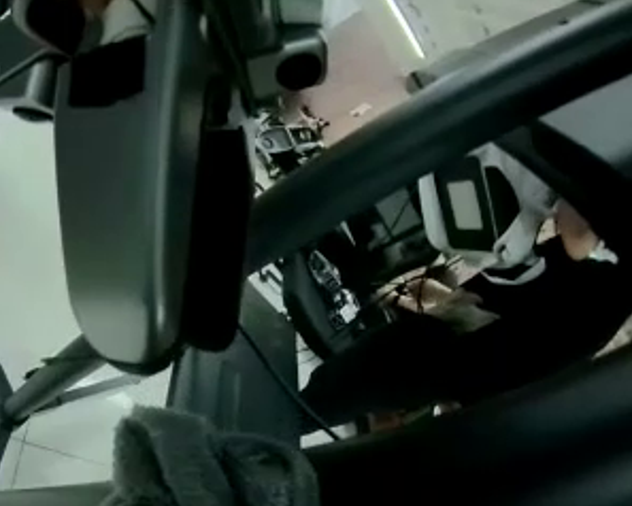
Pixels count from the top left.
I'd like the distance from the camera to the spot at (x=177, y=307). Give it in millimeters.
70
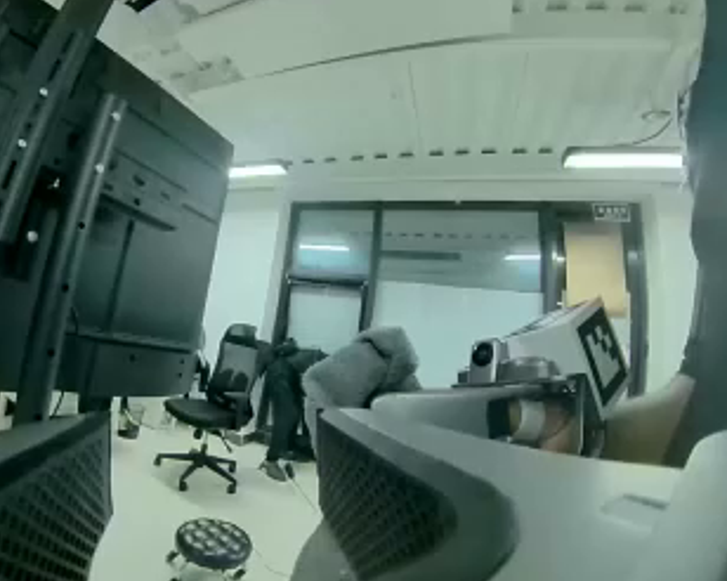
I'd like the distance from the camera to the spot at (x=5, y=223). Give it in millimeters.
288
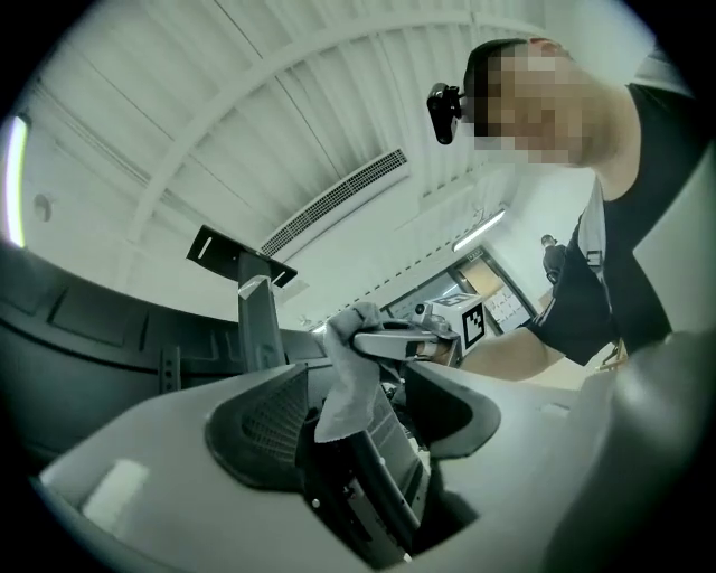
I'd like the distance from the camera to the spot at (x=416, y=155). Give it in millimeters.
1369
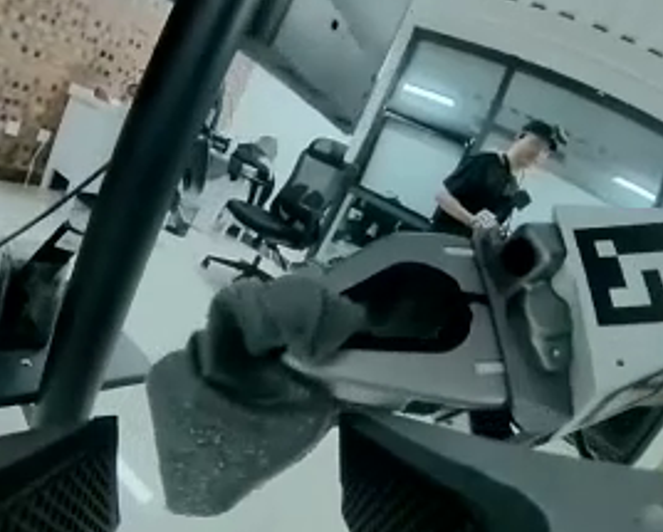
I'd like the distance from the camera to the spot at (x=3, y=387). Give it in millimeters.
247
